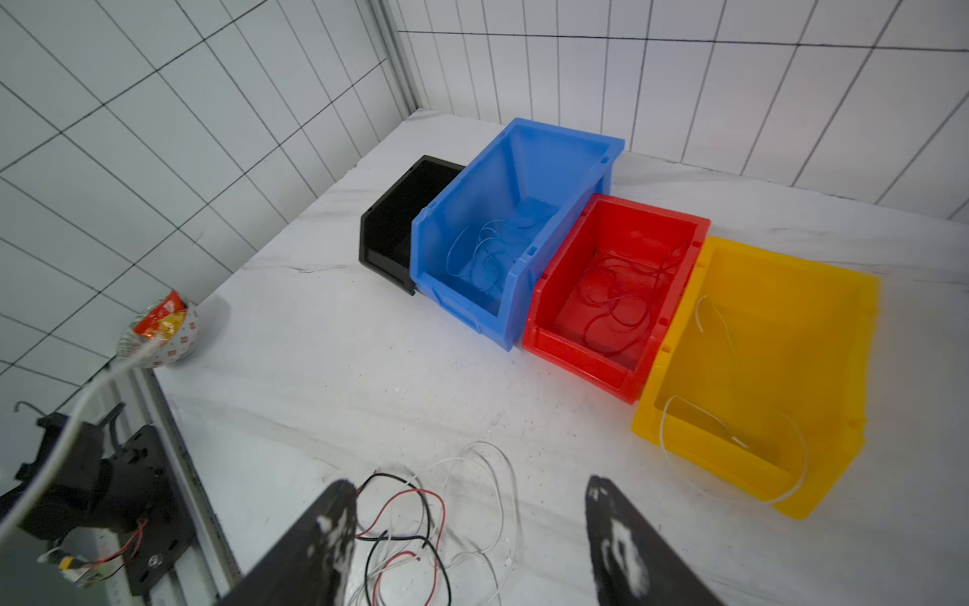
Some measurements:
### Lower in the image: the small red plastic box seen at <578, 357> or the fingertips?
the fingertips

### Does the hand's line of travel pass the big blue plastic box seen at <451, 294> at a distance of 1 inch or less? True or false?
false

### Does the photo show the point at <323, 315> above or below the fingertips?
above

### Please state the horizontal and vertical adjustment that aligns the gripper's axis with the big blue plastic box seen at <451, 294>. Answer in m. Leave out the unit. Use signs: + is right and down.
-0.025, 0.081

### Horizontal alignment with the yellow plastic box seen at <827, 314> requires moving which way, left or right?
right

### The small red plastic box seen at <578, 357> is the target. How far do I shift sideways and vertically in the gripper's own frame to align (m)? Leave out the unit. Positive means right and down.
0.103, 0.105

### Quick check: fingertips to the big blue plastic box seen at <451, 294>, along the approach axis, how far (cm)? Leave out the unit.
29.9

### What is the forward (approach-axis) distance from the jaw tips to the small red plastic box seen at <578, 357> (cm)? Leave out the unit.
21.5

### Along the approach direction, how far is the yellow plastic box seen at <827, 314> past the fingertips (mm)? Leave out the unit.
201

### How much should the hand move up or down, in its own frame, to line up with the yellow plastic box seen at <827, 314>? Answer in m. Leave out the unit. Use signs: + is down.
0.052

